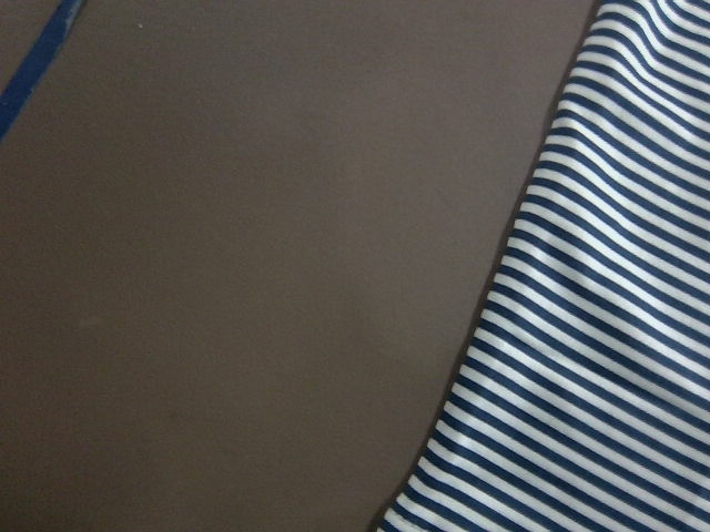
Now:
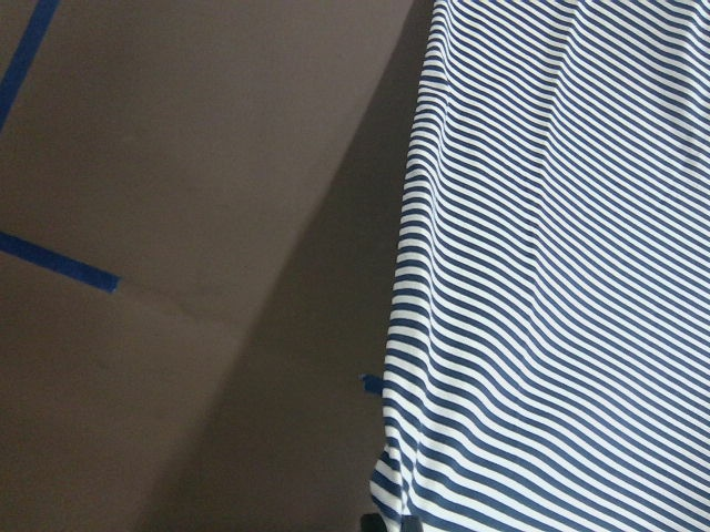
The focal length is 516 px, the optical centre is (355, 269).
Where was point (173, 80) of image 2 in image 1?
[185, 197]
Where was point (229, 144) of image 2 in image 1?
[260, 304]
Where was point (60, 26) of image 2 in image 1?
[31, 111]
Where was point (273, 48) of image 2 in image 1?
[346, 152]
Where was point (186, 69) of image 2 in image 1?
[207, 181]
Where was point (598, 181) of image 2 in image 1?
out of view
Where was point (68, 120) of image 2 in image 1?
[20, 253]
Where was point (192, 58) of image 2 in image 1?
[217, 164]
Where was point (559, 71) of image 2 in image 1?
out of view
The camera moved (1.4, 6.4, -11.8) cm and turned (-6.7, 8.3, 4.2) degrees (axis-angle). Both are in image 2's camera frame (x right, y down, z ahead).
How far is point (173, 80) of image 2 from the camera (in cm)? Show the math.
Match in image 1: (185, 197)
Lens distortion: small
Corrected for the turn = (185, 197) rotated by (6.7, -8.3, -4.2) degrees = (84, 144)
Disparity in x = 84 - 173 = -89 px
Pixels from centre = 84 - 355 = -271 px
Depth = (focal length * move right - pixels from centre * move ahead) / disparity = (516 * 1.4 - (-271) * (-11.8)) / (-89) = (722.4 - 3197.8) / (-89) = -2475.4 / (-89) = 27.8 cm
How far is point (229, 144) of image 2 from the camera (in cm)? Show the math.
Match in image 1: (260, 304)
Lens distortion: small
Corrected for the turn = (260, 304) rotated by (6.7, -8.3, -4.2) degrees = (181, 254)
Disparity in y = 254 - 144 = 110 px
Pixels from centre = 254 - 269 = -15 px
Depth = (focal length * move down - pixels from centre * move ahead) / disparity = (516 * 6.4 - (-15) * (-11.8)) / 110 = (3302.4 - 177) / 110 = 3125.4 / 110 = 28.4 cm
